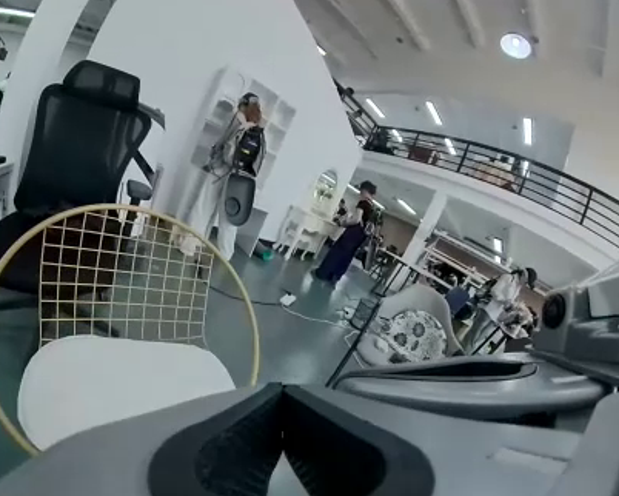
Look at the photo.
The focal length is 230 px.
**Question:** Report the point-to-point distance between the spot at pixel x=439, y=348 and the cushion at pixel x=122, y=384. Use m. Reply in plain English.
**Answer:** They're about 1.29m apart.

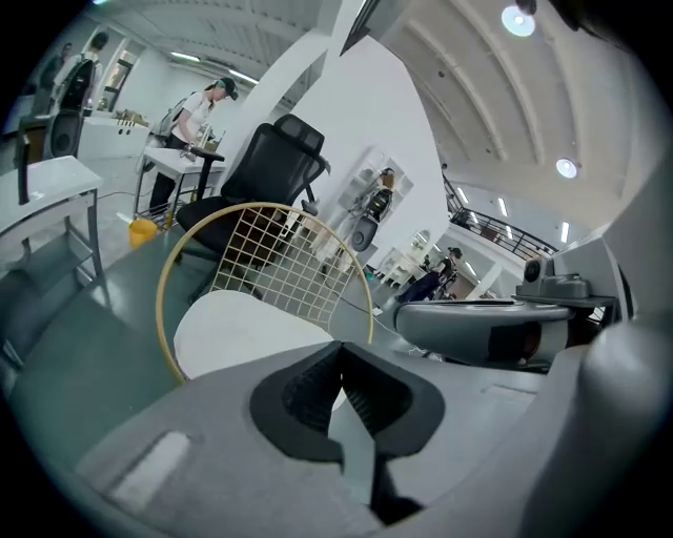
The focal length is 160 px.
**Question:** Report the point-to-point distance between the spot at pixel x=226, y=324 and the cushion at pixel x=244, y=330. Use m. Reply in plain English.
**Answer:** They're about 0.04m apart.

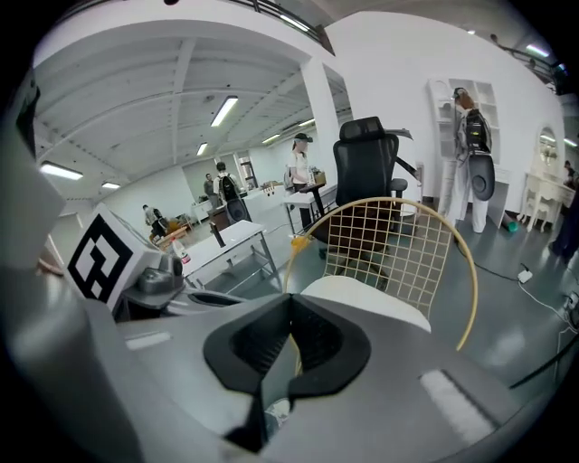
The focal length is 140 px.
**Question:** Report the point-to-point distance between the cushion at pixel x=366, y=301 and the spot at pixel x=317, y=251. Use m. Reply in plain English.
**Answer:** They're about 1.02m apart.

